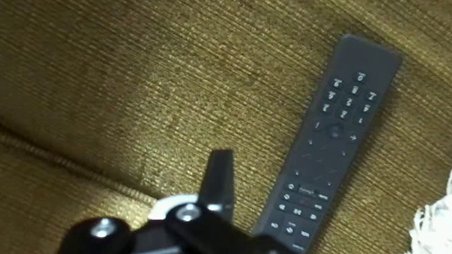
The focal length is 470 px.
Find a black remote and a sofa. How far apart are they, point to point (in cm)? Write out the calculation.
Black remote: at (330, 140), depth ≈ 34.1 cm
Sofa: at (111, 12), depth ≈ 31.5 cm
Offset across the image ≈ 17.3 cm
Depth offset = 34.1 − 31.5 = 2.6 cm
Straight-line distance = √(offset across the image² + depth offset²) = √(17.3² + 2.6²) = 17.5 cm
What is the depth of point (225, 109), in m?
0.343
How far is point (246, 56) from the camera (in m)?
0.332
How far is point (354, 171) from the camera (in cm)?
36.3
